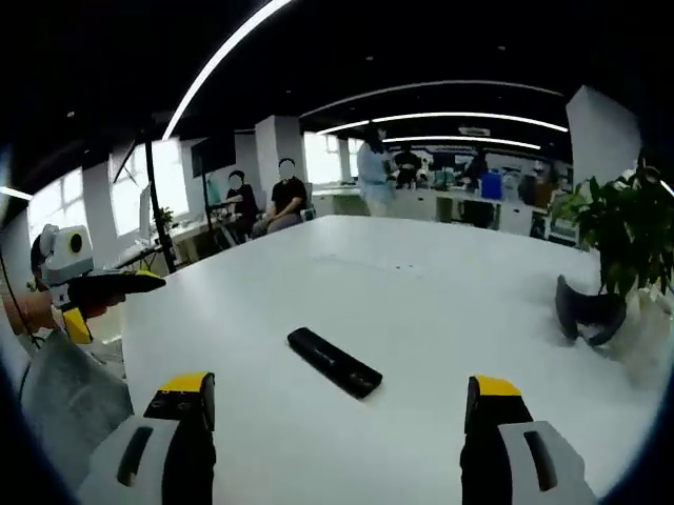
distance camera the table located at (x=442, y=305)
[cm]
approximately 36.5 cm

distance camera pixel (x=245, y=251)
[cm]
approximately 77.6 cm

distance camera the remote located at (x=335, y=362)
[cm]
approximately 25.4 cm

